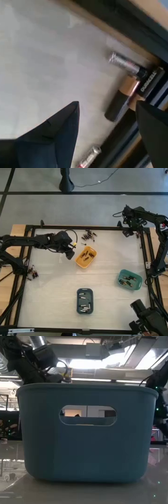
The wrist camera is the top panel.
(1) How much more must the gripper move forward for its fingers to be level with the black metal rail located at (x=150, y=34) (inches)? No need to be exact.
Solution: 1 inch
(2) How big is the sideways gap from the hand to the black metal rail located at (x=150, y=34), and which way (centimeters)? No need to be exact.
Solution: right by 3 centimeters
